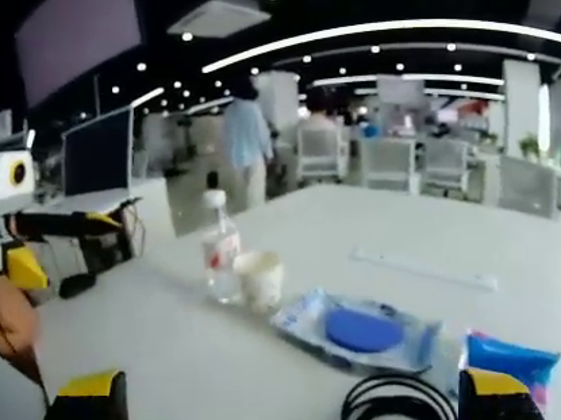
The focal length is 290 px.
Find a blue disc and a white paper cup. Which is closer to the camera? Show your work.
Blue disc: pixel (358, 332), depth: about 34.5 cm
White paper cup: pixel (260, 269), depth: about 40.2 cm
Comparison: 34.5 < 40.2
Answer: blue disc
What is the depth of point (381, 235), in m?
0.662
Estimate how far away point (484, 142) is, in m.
4.252
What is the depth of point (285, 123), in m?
4.787
